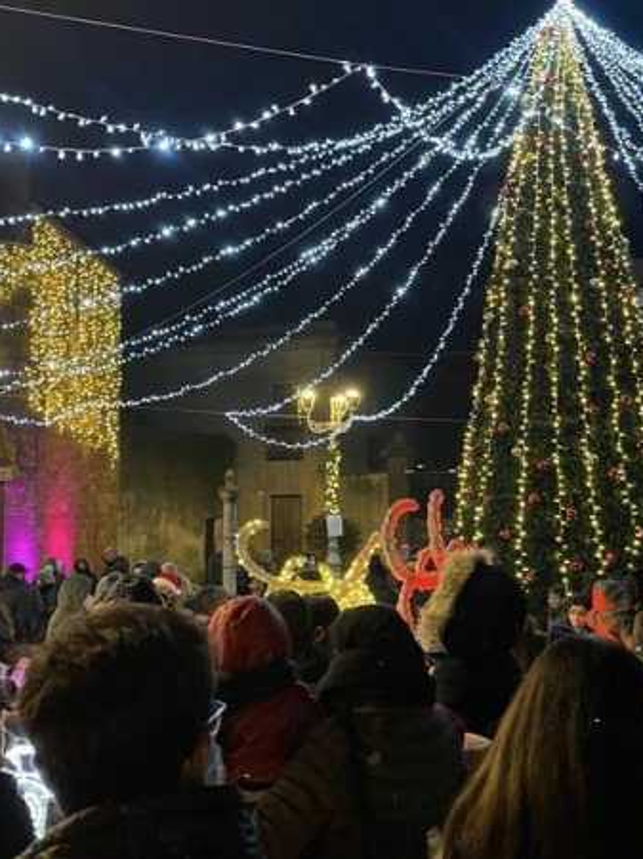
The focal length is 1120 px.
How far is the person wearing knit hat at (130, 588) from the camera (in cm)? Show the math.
Endpoints: (86, 602), (164, 599)
Actual size ≈ 40.7 cm
Size in pixels = sqrt((164 - 86)^2 + (602 - 599)^2) = 78 px
Distance = focal length * actual size / size in pixels = 1120 * 40.7 / 78 = 584.4 cm
